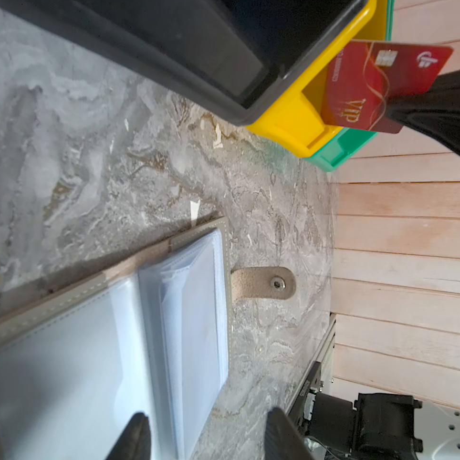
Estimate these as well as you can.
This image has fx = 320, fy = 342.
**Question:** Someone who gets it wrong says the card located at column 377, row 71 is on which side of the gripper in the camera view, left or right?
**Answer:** Left

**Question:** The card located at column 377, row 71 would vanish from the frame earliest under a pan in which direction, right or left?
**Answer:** Left

